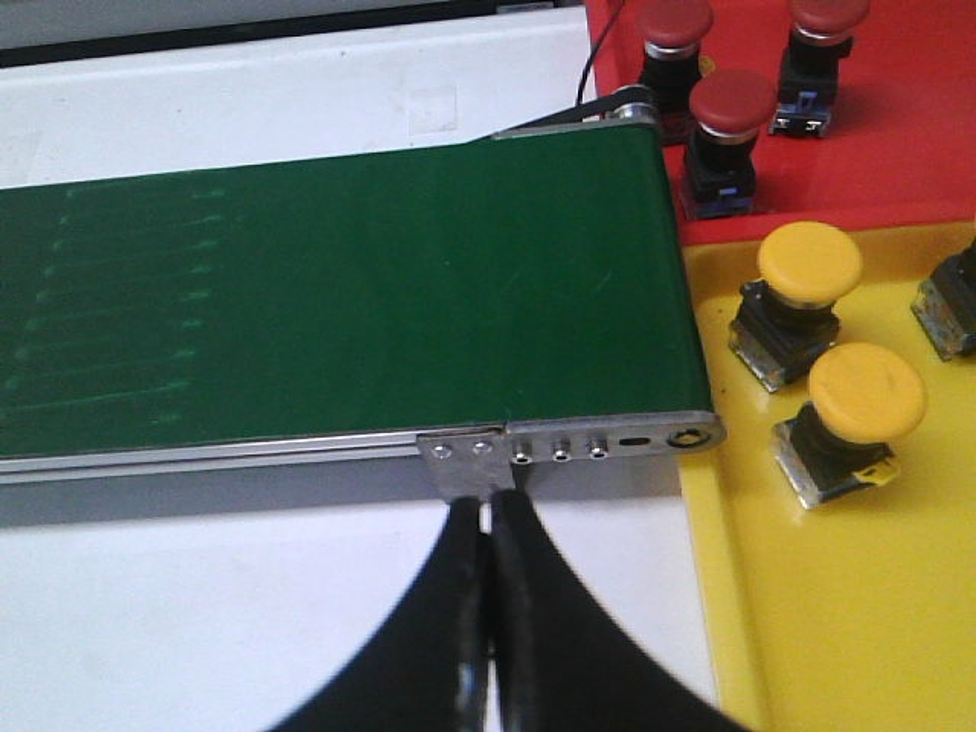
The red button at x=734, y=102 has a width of 3.7 cm.
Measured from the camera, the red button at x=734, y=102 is 33.7 cm away.
